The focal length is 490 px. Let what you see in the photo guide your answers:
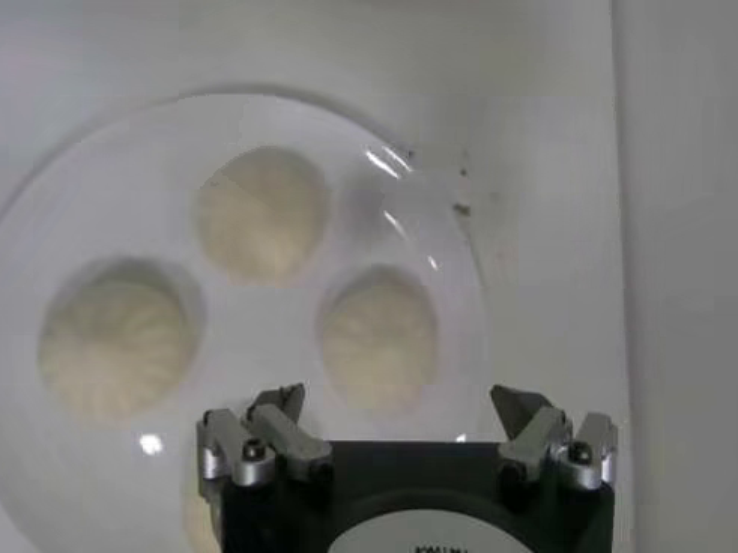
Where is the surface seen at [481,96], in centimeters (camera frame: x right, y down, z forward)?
(8.8, -13.9, 38.1)

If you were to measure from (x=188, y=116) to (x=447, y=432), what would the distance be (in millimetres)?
271

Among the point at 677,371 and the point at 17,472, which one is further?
the point at 677,371

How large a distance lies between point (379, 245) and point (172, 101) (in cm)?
16.9

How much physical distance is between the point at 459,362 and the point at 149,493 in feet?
0.713

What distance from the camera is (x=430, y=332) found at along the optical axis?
350mm

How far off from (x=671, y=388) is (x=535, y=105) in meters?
0.253

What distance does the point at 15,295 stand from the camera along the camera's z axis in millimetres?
281

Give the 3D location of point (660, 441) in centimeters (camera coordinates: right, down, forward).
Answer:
(23.4, 13.2, 38.7)

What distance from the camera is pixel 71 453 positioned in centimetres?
29.1

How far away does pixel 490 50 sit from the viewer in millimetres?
386

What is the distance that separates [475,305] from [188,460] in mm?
218

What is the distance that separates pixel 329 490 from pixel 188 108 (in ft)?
0.831

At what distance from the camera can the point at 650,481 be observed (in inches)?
15.05

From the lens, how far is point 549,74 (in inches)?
15.60

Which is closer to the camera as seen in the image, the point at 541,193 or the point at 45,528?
the point at 45,528

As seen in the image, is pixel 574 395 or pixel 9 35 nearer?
pixel 9 35

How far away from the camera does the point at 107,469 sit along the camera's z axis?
0.972ft

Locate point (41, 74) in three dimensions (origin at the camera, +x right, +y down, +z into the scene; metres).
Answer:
(-0.208, -0.128, 0.314)

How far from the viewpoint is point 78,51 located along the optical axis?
0.320m

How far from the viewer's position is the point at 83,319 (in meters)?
0.297
